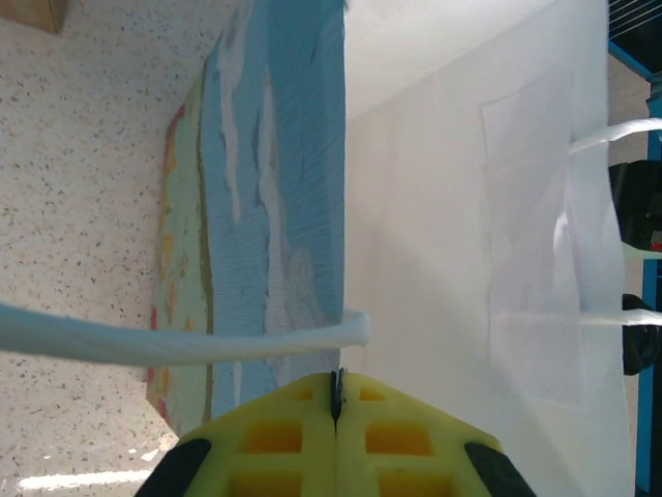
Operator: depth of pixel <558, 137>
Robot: Close to 159 mm.
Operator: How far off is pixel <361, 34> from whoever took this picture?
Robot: 187 mm or so.
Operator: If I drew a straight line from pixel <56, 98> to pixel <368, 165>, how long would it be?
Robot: Approximately 232 mm.
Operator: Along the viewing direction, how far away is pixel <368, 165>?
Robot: 280 mm.
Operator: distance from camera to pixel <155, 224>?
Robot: I'd estimate 318 mm.
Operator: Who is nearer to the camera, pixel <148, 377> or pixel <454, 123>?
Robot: Going with pixel <454, 123>.
